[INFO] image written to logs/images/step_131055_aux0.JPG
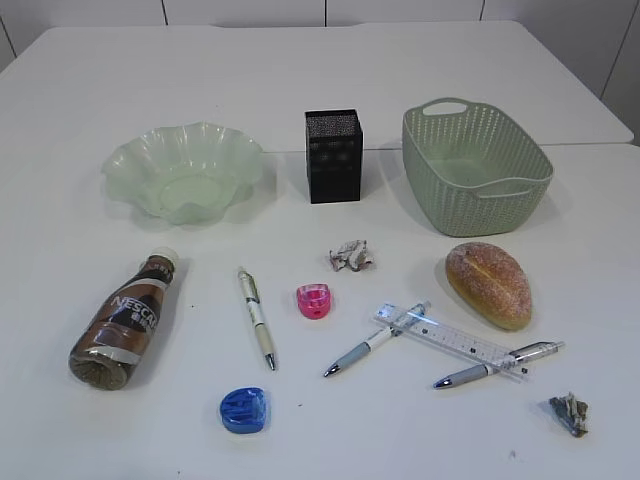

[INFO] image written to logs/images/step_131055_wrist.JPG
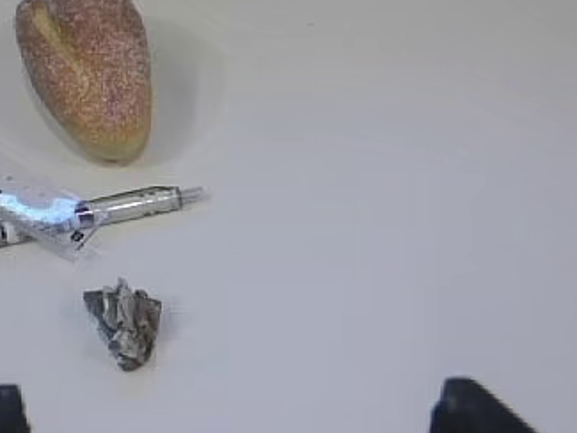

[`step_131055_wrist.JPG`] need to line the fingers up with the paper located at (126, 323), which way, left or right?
Left
